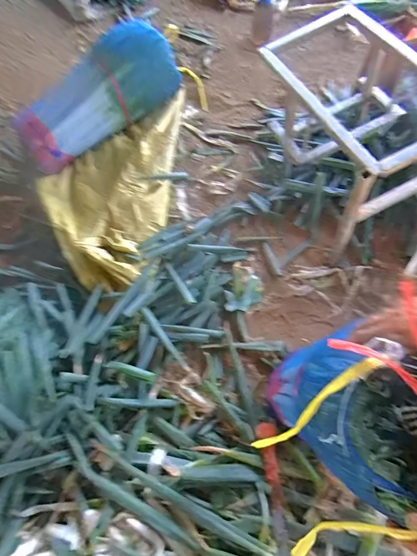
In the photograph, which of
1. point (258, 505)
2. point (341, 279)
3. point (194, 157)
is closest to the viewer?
point (258, 505)

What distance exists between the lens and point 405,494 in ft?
1.174

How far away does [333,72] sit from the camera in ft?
4.668

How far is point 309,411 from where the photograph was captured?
18.77 inches

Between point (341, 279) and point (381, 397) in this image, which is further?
point (341, 279)

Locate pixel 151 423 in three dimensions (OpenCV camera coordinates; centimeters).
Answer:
(-17.7, 45.3, 102.3)

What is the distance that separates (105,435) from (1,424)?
11.45 inches

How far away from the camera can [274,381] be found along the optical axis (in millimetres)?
961

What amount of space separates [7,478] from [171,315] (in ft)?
2.222

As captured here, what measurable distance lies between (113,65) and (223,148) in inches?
19.49

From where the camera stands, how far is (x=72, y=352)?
1.033 m

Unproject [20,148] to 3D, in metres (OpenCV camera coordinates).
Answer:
(-0.790, -0.543, 1.379)

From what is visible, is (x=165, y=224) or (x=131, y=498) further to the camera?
(x=165, y=224)

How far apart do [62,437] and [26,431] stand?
0.338ft

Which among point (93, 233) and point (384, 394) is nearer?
point (384, 394)

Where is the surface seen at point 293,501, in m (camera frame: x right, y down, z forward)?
(0.230, 0.603, 0.886)

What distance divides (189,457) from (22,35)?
1.995 meters

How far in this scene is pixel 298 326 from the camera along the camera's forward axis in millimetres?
1127

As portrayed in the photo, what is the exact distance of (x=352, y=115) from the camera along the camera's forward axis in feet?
4.044

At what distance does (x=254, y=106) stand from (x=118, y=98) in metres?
0.561

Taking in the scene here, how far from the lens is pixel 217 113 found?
1.414 metres

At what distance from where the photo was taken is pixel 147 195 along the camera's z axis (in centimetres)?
123.3

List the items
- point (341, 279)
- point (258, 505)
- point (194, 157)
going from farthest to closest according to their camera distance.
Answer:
point (194, 157), point (341, 279), point (258, 505)
